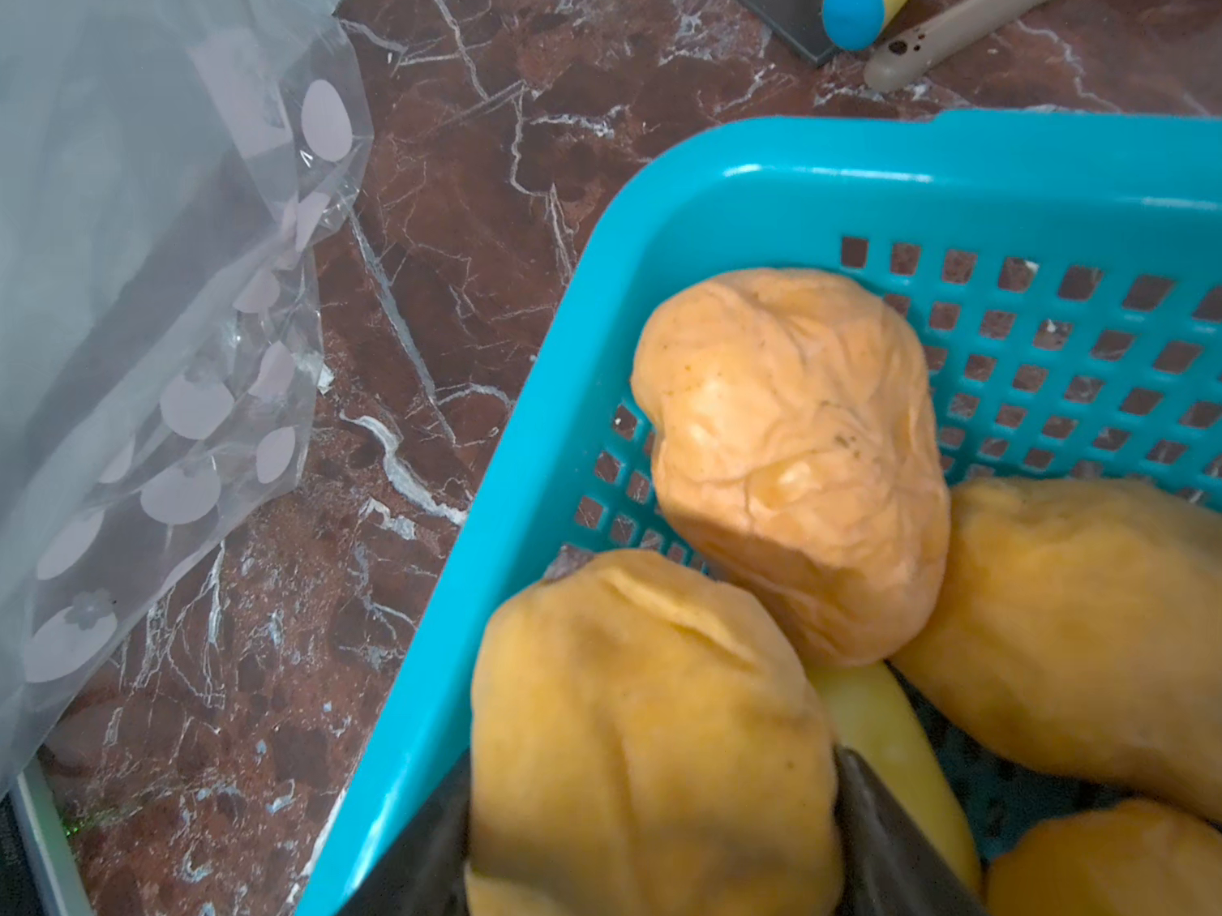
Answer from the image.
width check, the corner potato near <778, 380> vs 10cm: is it wider no
Which one is farther, camera-wise: the bright yellow wrinkled potato near <881, 731> or the lumpy orange oval potato near <1135, 647>? the bright yellow wrinkled potato
